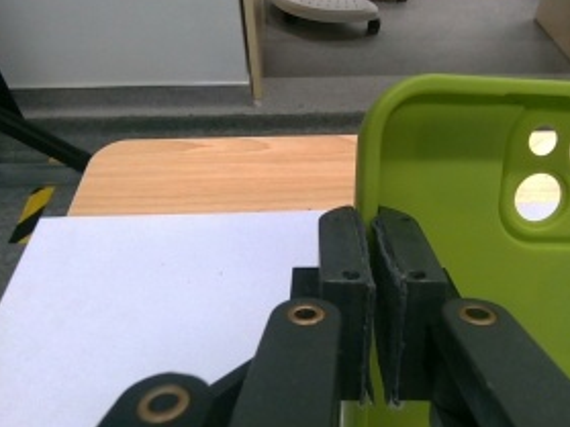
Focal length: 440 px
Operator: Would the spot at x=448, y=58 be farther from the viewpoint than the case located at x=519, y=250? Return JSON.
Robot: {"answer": true}
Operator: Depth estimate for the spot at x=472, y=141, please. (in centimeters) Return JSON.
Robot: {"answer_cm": 11.7}
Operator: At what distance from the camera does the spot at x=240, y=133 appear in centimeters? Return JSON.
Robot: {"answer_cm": 131.5}
